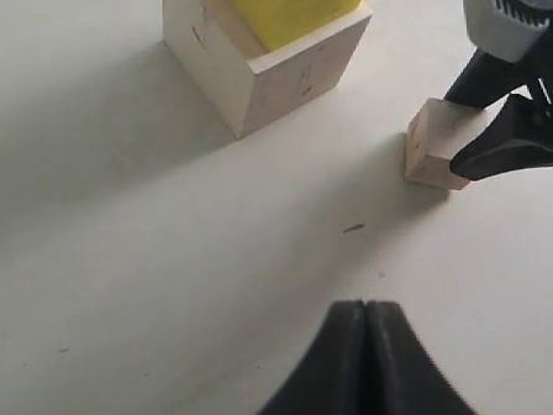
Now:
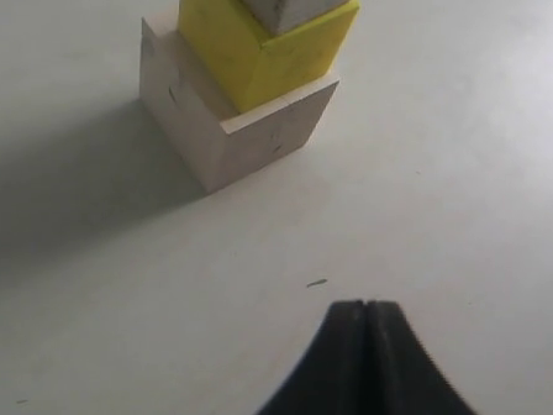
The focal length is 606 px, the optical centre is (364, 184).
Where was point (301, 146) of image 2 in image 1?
[333, 87]
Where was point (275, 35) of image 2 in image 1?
out of view
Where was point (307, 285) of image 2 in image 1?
[342, 232]
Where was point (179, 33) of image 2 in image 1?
out of view
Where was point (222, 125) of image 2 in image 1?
[250, 64]
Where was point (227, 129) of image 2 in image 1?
[255, 68]
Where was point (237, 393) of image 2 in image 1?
[274, 339]
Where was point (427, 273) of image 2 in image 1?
[465, 218]
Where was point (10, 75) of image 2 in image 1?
[30, 18]
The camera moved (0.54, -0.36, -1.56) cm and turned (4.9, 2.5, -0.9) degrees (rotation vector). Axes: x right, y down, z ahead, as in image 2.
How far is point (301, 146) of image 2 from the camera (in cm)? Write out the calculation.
In image 1: (333, 87)
Lens distortion: small
With the camera's turn undone = (333, 87) rotated by (-4.9, -2.5, 0.9) degrees = (308, 139)
Disparity in x = 308 - 301 = 7 px, too small to triangulate
Estimated depth ~ 41.2 cm
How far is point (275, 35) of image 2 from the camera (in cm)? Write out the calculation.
In image 1: out of view, so can't triangulate
Estimated depth ~ 27.3 cm
